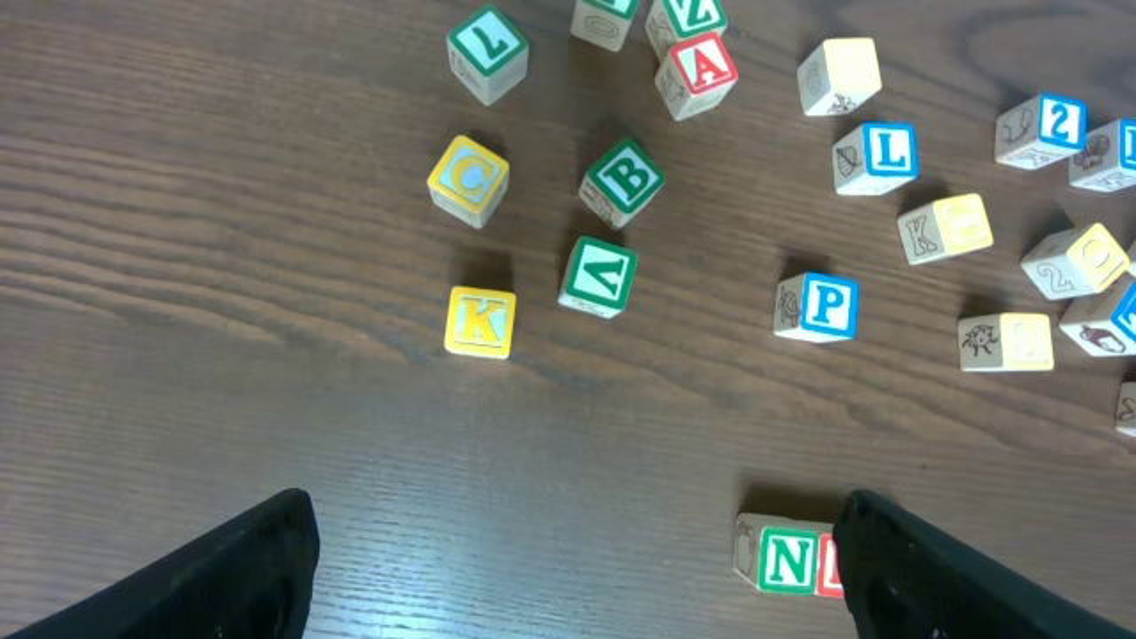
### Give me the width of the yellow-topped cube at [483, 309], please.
Approximately 3.0 cm.

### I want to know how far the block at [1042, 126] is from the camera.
Approximately 32.1 cm.

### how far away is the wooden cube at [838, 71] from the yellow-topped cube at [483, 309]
Approximately 22.8 cm.

